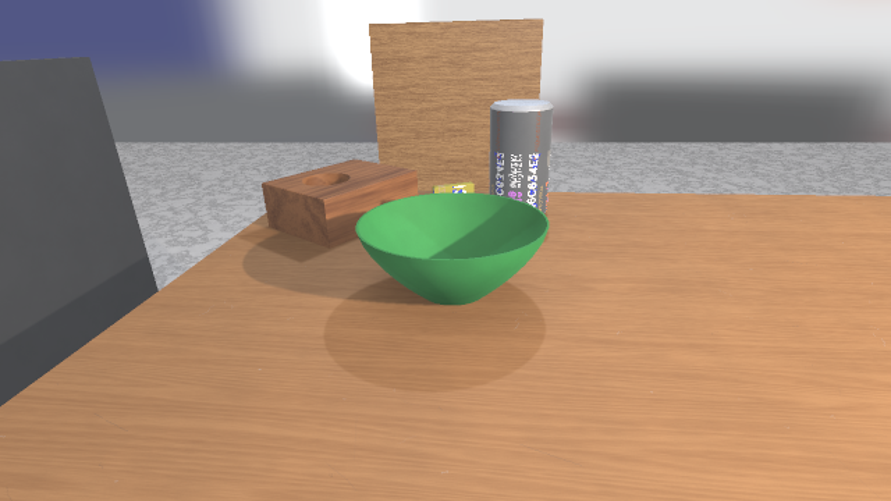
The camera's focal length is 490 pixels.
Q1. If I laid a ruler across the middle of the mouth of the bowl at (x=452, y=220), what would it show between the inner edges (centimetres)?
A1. 14.2 centimeters

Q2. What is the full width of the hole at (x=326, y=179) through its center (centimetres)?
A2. 5.2 centimeters

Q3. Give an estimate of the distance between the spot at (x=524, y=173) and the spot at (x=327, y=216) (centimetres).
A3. 20.6 centimeters

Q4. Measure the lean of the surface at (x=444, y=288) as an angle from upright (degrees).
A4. 39 deg

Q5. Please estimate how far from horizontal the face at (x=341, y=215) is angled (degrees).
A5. 90 deg

